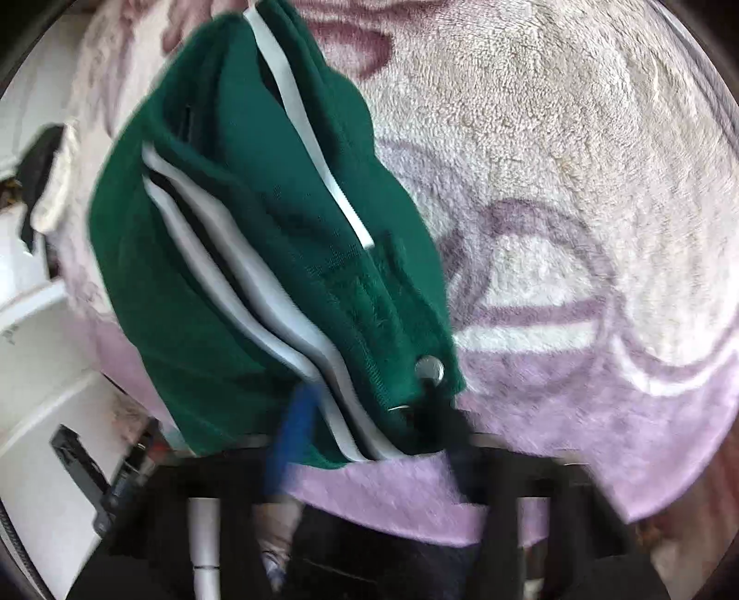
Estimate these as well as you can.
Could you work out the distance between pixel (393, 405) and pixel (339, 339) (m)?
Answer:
The 3D distance between pixel (393, 405) and pixel (339, 339) comes to 0.031 metres.
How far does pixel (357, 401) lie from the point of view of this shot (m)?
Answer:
Pixel (357, 401) has a depth from the camera of 0.097 metres.
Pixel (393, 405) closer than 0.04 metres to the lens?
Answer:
Nope
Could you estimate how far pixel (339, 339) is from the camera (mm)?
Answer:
The z-distance from the camera to pixel (339, 339) is 92 millimetres.
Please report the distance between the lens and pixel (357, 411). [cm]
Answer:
Pixel (357, 411) sits 9.8 centimetres from the camera.
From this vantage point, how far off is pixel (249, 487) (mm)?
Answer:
The camera is separated from pixel (249, 487) by 50 millimetres.
